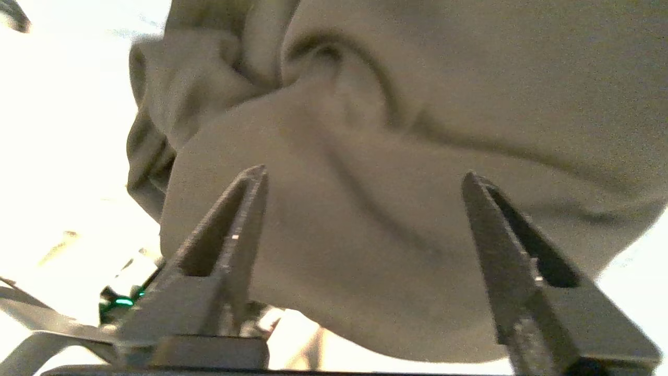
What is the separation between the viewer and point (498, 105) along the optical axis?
203 millimetres

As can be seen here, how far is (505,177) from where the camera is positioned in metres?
0.220

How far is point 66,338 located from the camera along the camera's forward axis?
323 mm

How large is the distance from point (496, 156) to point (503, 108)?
1.24 inches

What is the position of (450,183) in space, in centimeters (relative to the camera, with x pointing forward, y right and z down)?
(22.0, 7.7, -0.3)

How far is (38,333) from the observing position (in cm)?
30.8

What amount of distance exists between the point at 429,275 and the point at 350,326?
0.063 metres

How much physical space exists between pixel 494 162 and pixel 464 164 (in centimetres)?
2.0

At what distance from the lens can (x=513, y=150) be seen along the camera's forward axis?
0.700 feet

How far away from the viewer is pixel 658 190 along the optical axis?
0.693ft

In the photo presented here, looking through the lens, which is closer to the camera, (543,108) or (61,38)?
(543,108)

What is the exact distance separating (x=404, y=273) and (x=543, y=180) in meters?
0.110

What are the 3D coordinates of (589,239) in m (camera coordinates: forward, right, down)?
(0.226, 0.176, 0.036)

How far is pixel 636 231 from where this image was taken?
22.4cm

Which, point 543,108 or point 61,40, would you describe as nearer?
point 543,108

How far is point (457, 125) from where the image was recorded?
0.683 feet

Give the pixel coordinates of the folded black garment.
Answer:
(417,130)
